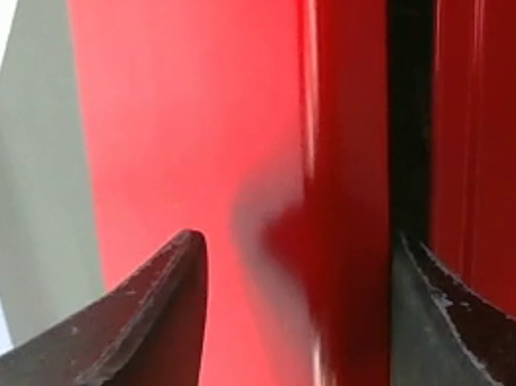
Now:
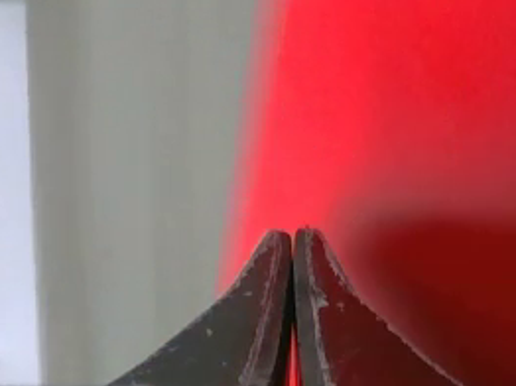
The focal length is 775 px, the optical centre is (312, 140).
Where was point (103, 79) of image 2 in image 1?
[38, 228]
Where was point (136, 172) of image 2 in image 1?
[77, 280]
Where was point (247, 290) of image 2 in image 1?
on the gripper
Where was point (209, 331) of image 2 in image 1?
on the gripper
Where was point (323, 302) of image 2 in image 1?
on the gripper
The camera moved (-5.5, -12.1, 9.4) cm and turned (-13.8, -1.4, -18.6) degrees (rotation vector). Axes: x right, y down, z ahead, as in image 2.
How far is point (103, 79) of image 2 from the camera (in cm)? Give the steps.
In image 1: (38, 228)
Lens distortion: small
Without the rotation = (38, 228) rotated by (13.8, 1.4, 18.6) degrees = (71, -46)
Parallax in y = -46 - 79 = -125 px
Pixels from centre = -46 - 140 = -186 px
Depth = (focal length · move down - pixels from centre · move ahead) / parallax = (775 · (-12.1) - (-186) · 9.4) / (-125) = (-9377.5 - (-1748.4)) / (-125) = -7629.1 / (-125) = 61.0 cm
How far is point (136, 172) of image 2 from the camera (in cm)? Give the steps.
In image 1: (77, 280)
Lens distortion: small
Without the rotation = (77, 280) rotated by (13.8, 1.4, 18.6) degrees = (96, 16)
Parallax in y = 16 - 172 = -156 px
Pixels from centre = 16 - 140 = -124 px
Depth = (focal length · move down - pixels from centre · move ahead) / parallax = (775 · (-12.1) - (-124) · 9.4) / (-156) = (-9377.5 - (-1165.6)) / (-156) = -8211.9 / (-156) = 52.6 cm
